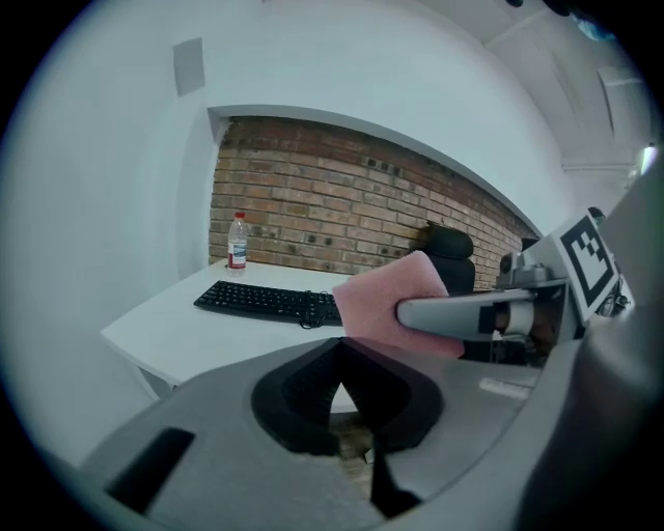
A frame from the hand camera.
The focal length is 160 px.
The surface at <466, 303> and the surface at <252, 204>: distance?
approx 781 millimetres
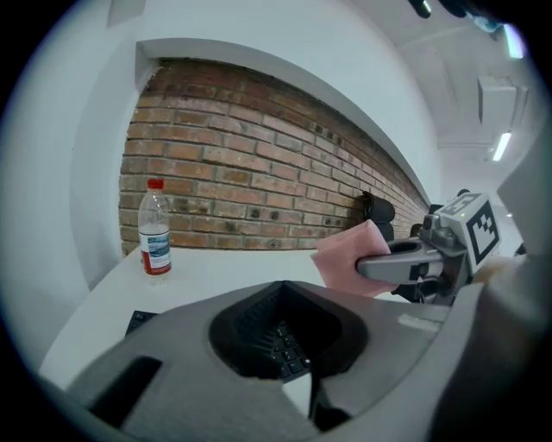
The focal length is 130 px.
The surface at <219, 245> and the surface at <359, 260>: distance?
approx 445 millimetres
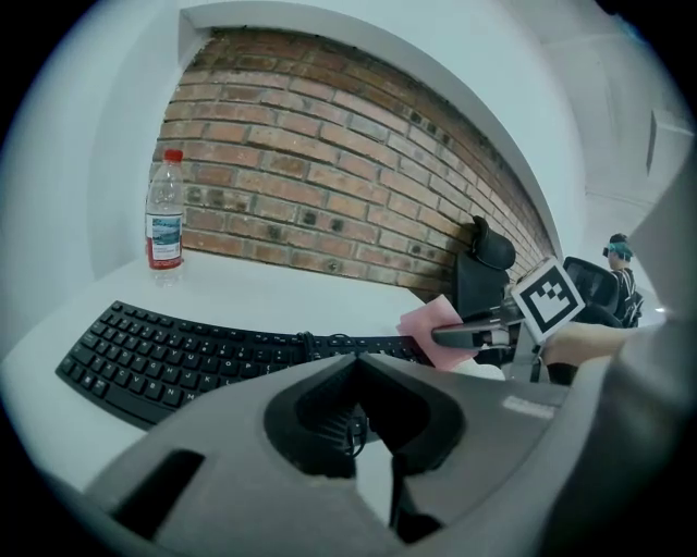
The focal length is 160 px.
The surface at <430, 280> and the surface at <203, 306>: distance?
approx 694 millimetres
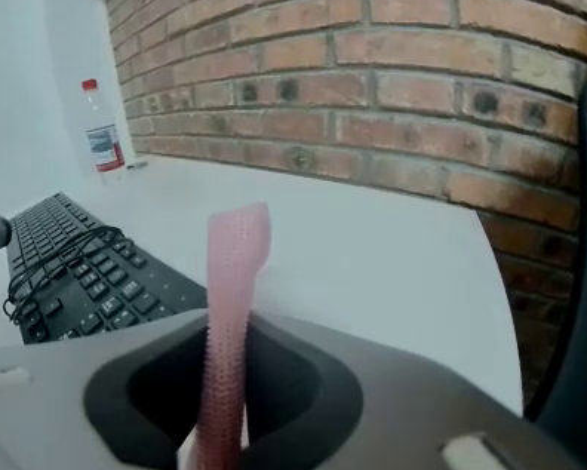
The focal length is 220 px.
The surface at <274, 68> and the surface at <346, 28>: distance?
approx 131 millimetres
